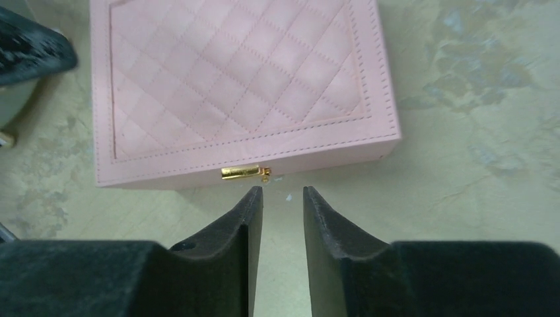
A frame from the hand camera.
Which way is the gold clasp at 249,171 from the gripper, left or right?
Left
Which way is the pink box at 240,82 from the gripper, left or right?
Left
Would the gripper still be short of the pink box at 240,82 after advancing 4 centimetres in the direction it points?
Yes
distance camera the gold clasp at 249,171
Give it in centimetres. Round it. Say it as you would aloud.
Twenty-two centimetres
